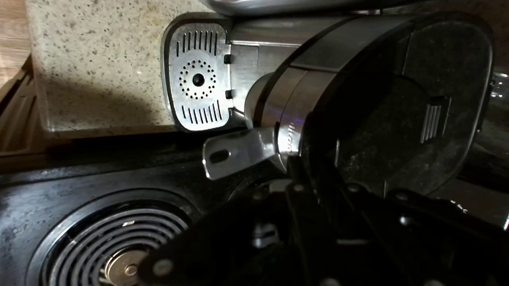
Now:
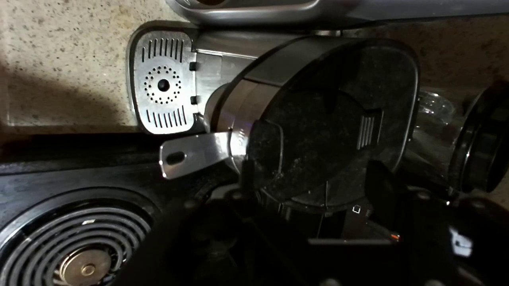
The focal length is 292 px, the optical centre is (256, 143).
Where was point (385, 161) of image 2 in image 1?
[449, 156]
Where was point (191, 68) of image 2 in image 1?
[225, 61]
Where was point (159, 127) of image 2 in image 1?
[194, 123]
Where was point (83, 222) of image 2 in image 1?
[124, 224]
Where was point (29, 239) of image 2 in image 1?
[74, 241]
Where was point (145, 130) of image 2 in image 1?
[181, 126]
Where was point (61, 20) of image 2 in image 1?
[92, 22]
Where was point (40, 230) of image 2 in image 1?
[84, 233]
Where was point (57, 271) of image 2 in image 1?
[102, 270]
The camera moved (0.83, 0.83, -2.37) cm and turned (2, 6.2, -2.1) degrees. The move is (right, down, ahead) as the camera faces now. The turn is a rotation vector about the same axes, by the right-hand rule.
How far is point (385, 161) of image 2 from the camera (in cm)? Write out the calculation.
Same point in image 1: (449, 156)
Lens distortion: small
With the camera's turn undone = (449, 156) rotated by (-2, -6.2, 2.1) degrees = (406, 171)
Shift in x = 406 - 385 = 21 px
Pixels from centre = 406 - 256 = 150 px
Depth = (focal length * move right - pixels from centre * move ahead) / shift = (292 * 0.83 - 150 * (-2.37)) / 21 = (242.36 - (-355.5)) / 21 = 597.86 / 21 = 28.5 cm
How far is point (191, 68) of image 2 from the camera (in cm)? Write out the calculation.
Same point in image 1: (225, 61)
Lens distortion: small
With the camera's turn undone = (225, 61) rotated by (-2, -6.2, 2.1) degrees = (196, 69)
Shift in x = 196 - 191 = 5 px, too small to triangulate
Depth: about 46.4 cm
